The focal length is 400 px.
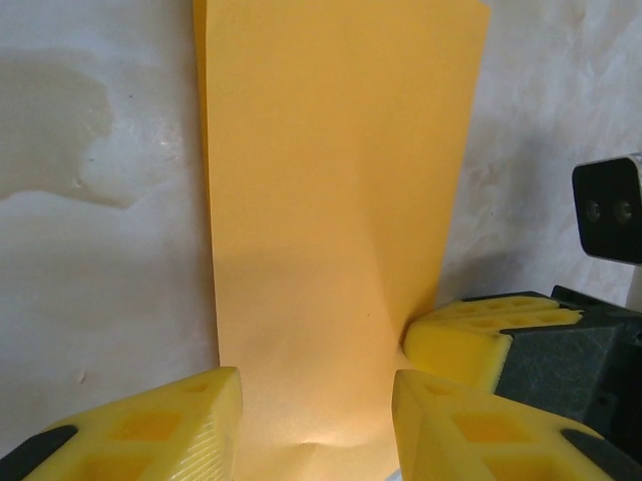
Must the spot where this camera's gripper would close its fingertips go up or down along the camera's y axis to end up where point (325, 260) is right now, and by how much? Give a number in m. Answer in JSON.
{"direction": "up", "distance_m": 0.029}

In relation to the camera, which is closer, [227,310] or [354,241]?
[227,310]

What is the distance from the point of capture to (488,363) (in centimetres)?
13.2

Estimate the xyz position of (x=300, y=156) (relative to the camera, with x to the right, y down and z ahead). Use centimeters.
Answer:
(-0.4, -2.3, 10.6)

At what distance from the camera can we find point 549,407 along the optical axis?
13.3 centimetres

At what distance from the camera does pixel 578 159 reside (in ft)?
0.726

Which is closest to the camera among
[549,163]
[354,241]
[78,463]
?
[78,463]

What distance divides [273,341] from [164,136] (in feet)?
0.217

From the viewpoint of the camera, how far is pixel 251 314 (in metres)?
0.111

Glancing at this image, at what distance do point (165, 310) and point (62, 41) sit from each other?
59 mm

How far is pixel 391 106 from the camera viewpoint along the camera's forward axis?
0.121 metres

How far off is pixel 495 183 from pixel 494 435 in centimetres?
12.6

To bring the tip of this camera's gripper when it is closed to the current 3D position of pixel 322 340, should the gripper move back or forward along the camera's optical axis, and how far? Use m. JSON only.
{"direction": "forward", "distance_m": 0.039}

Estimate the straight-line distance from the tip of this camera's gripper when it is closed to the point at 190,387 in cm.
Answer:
3.0

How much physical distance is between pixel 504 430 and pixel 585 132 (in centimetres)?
20.9

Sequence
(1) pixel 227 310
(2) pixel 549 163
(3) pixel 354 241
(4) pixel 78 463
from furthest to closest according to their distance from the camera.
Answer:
(2) pixel 549 163 → (3) pixel 354 241 → (1) pixel 227 310 → (4) pixel 78 463

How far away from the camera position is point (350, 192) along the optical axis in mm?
121

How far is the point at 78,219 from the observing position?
7.9 cm

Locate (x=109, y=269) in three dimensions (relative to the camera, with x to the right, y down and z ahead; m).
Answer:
(-0.044, 0.005, 0.085)

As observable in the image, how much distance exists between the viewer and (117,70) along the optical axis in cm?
7.5

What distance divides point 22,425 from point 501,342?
134mm

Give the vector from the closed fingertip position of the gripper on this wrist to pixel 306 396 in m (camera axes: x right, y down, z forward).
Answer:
(-0.004, 0.019, 0.043)

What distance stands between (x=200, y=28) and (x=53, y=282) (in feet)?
0.196

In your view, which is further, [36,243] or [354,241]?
[354,241]

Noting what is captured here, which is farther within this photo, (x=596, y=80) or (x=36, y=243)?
(x=596, y=80)

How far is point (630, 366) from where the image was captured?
0.449ft

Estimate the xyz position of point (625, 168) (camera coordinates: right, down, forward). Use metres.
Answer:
(0.118, -0.029, 0.149)
